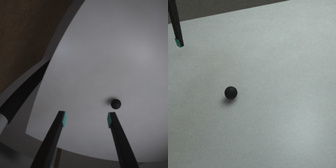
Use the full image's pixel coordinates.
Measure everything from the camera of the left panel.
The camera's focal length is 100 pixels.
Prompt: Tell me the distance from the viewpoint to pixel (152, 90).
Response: From where the picture was taken, pixel (152, 90) is about 0.298 metres away.

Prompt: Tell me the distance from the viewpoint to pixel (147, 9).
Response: From where the picture was taken, pixel (147, 9) is about 0.184 metres away.

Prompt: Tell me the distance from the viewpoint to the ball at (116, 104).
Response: From where the picture was taken, the ball at (116, 104) is about 0.291 metres away.

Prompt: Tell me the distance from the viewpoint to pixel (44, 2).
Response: From where the picture was taken, pixel (44, 2) is about 0.459 metres away.

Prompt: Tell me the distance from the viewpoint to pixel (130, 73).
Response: From where the picture was taken, pixel (130, 73) is about 0.274 metres away.

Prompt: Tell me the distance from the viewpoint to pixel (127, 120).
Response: From where the picture was taken, pixel (127, 120) is about 0.367 metres away.

